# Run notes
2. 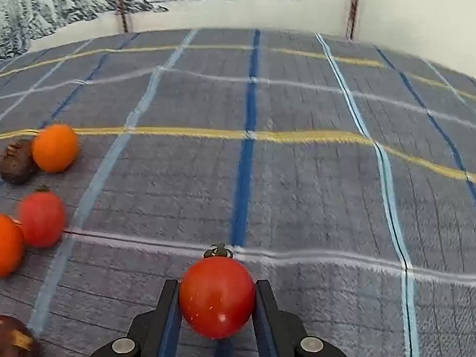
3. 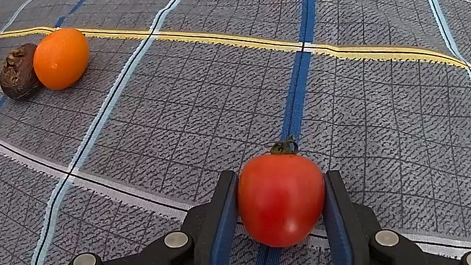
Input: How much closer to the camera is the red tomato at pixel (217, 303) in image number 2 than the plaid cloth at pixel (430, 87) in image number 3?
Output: 6 centimetres
